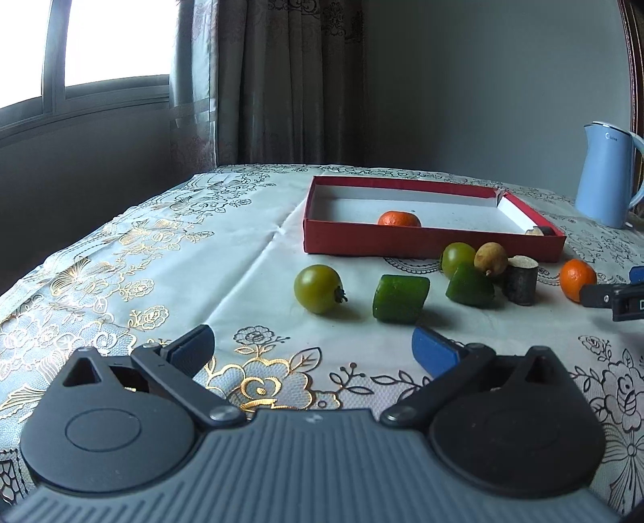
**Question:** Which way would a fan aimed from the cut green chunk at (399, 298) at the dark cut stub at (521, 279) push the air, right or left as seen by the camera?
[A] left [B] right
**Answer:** B

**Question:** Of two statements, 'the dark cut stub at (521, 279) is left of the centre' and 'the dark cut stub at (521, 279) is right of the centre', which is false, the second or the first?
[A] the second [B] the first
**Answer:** B

